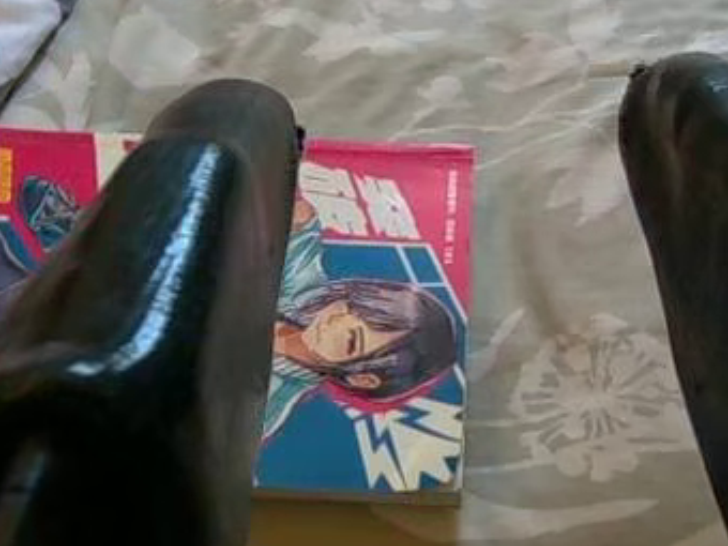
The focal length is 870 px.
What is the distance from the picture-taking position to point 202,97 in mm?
85

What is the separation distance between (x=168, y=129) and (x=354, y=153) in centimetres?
27.0

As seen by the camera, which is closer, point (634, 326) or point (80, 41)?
point (634, 326)

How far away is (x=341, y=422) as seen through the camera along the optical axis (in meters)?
0.27

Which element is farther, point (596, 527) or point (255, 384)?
point (596, 527)

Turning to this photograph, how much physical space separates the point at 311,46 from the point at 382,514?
22.8 cm

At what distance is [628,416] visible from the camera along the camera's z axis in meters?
0.27

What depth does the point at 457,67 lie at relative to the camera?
384mm

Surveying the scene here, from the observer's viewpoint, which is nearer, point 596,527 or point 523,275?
point 596,527

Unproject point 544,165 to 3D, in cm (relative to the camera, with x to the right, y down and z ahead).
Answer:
(7.3, -4.3, 33.9)

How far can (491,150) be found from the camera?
34.7 cm

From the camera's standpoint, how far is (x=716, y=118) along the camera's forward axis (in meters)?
0.07

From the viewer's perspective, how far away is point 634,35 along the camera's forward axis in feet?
1.26

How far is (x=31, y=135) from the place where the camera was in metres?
0.36

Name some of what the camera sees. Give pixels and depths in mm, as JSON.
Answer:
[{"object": "comic book", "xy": [380, 339], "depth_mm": 290}]

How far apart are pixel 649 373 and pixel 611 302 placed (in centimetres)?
3.0

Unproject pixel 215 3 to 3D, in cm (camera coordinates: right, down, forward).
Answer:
(-7.5, -13.6, 43.1)

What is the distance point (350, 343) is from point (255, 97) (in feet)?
0.68
